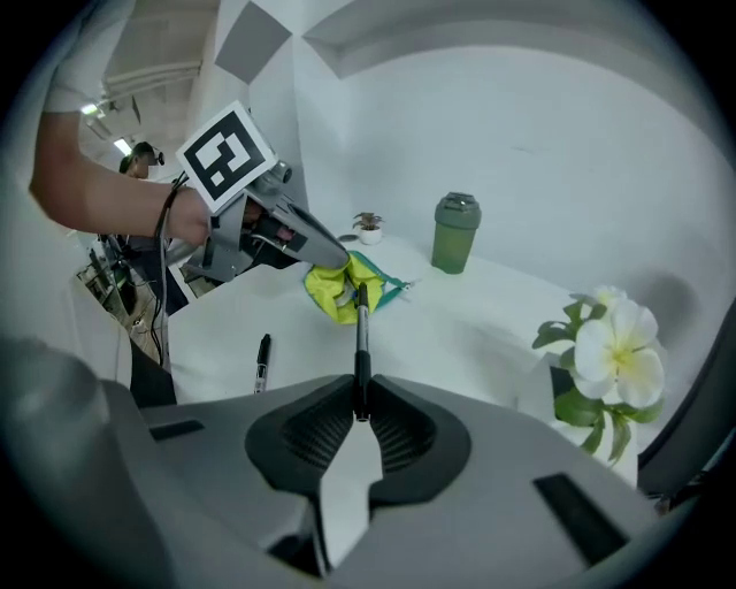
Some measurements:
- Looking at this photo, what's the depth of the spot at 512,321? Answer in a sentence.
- It's roughly 0.230 m from the lens.
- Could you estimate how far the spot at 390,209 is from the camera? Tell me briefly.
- About 0.584 m.
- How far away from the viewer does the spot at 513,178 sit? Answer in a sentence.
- It's about 0.312 m away.
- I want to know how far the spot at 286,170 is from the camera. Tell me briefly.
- Roughly 0.151 m.
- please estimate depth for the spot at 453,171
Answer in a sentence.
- The spot at 453,171 sits about 0.397 m away.
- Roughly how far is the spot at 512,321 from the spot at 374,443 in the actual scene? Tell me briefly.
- Somewhere around 0.265 m.
